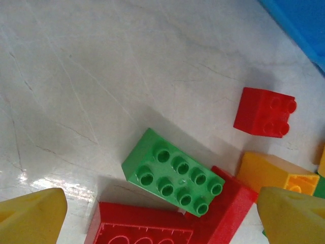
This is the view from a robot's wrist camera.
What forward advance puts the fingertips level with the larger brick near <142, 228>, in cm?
Estimated 1.4 centimetres.
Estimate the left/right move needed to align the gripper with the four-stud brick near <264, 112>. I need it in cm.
Roughly 7.1 centimetres to the right for the four-stud brick near <264, 112>.
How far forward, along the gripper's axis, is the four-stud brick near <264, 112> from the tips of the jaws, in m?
I'd say 0.056 metres.
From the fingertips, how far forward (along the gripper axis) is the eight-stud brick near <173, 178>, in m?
0.027 metres forward.
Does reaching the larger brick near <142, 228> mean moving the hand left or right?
Easy: left.
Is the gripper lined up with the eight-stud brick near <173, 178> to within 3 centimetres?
Yes
